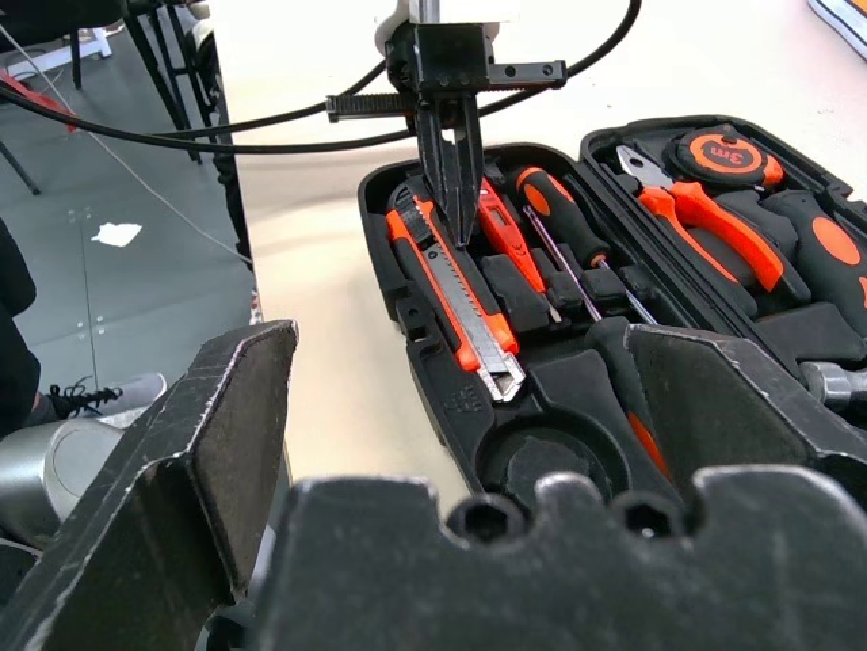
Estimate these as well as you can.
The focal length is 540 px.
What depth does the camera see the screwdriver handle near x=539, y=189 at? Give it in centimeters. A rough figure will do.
32 cm
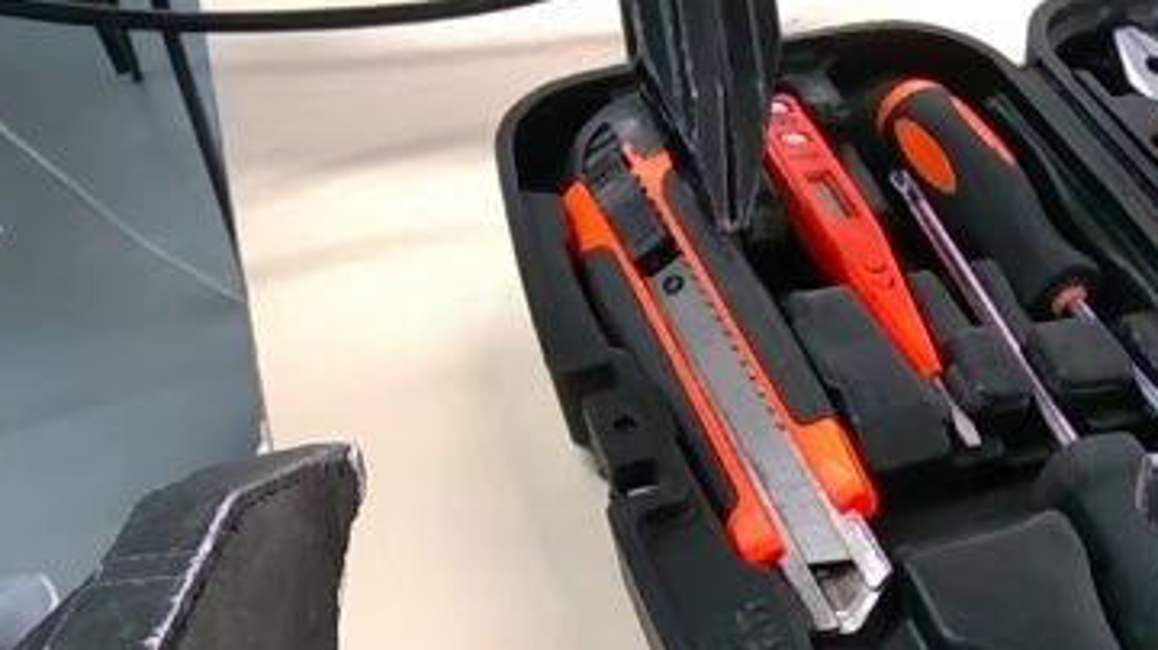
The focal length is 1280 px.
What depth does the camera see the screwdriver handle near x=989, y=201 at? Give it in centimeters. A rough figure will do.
30 cm
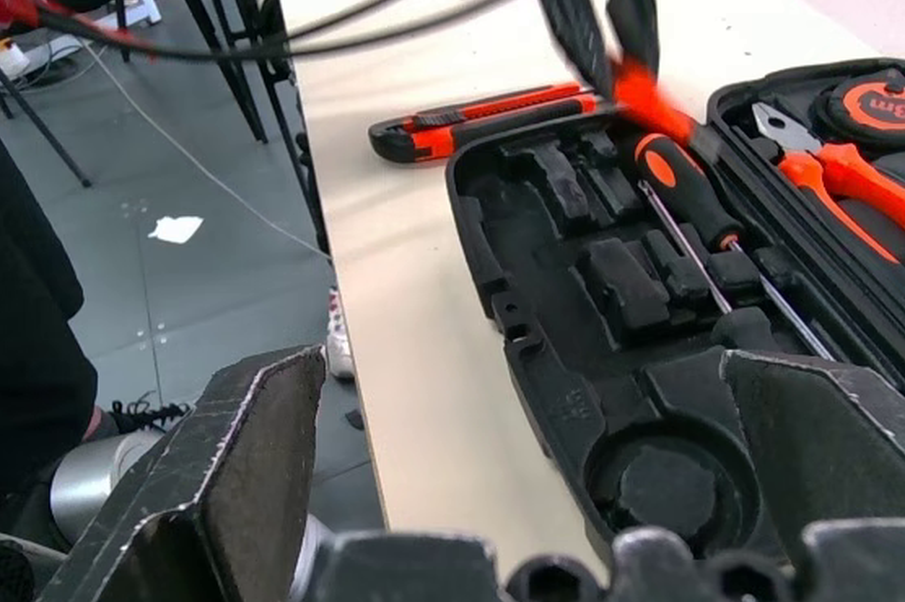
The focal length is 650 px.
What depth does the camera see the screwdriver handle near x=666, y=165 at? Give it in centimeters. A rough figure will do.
32 cm
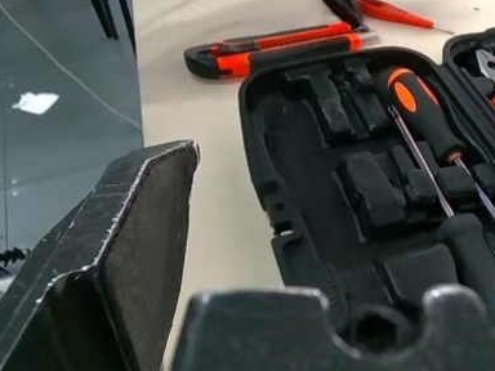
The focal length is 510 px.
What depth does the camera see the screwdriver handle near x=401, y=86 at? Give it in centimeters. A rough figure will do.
34 cm
